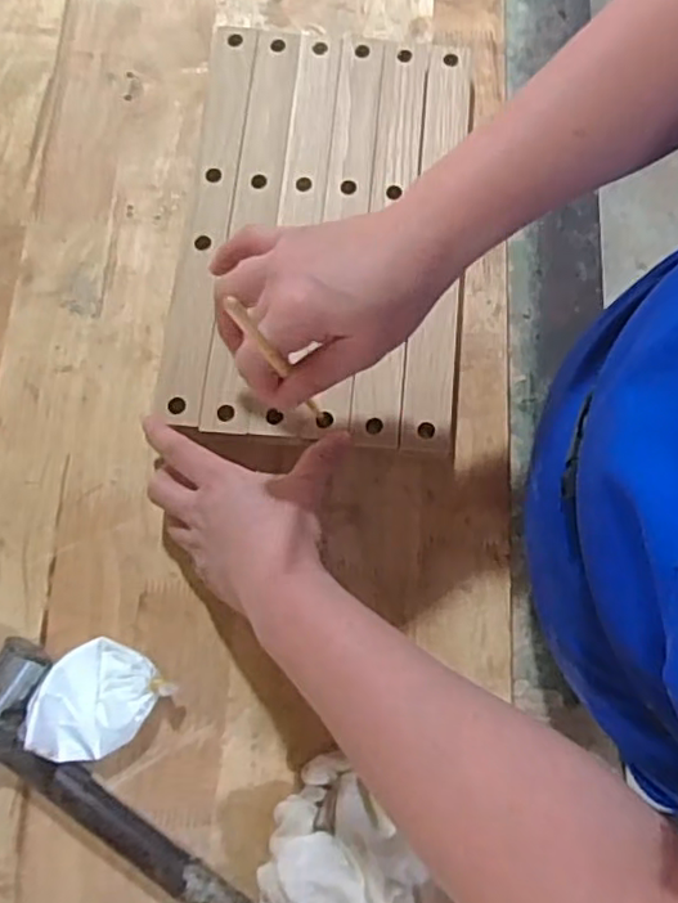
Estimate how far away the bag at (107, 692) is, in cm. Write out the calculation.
Edges: (134, 649), (44, 758)
Real size ≈ 8.2 cm
Size in pixels = sqrt((134 - 44)^2 + (758 - 649)^2) = 141 px
Focal length ≈ 750 px
Distance from the camera = focal length * real size / size in pixels = 750 * 8.2 / 141 = 43.6 cm
